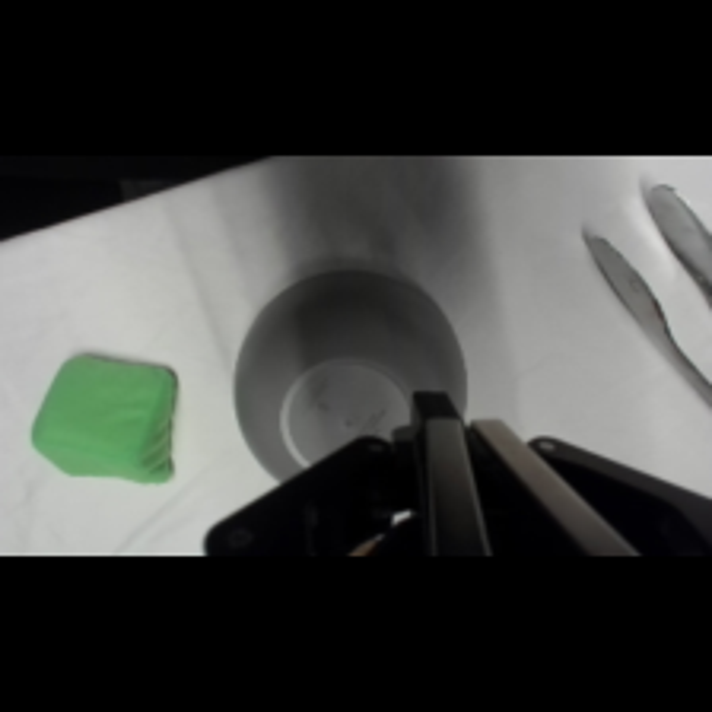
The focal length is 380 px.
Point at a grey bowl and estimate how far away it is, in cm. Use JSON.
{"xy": [341, 370], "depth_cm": 22.4}
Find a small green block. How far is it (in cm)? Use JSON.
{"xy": [106, 417], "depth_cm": 26.4}
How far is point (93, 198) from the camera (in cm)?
27.6
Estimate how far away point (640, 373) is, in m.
0.294
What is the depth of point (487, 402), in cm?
30.0
